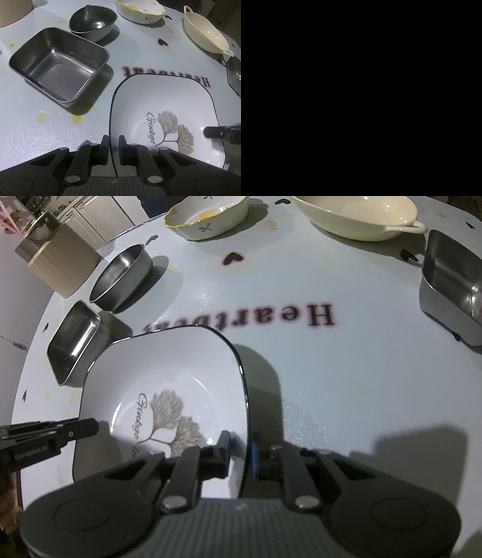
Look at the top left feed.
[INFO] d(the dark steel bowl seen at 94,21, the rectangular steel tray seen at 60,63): 5.2 inches.
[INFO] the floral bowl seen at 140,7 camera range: 14.5 inches.
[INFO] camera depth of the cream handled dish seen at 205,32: 15.4 inches.
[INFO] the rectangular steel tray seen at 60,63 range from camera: 8.8 inches.
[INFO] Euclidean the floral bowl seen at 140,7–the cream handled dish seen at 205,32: 9.6 inches.
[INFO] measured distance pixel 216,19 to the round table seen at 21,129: 124.0 inches.
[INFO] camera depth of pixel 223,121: 9.9 inches.
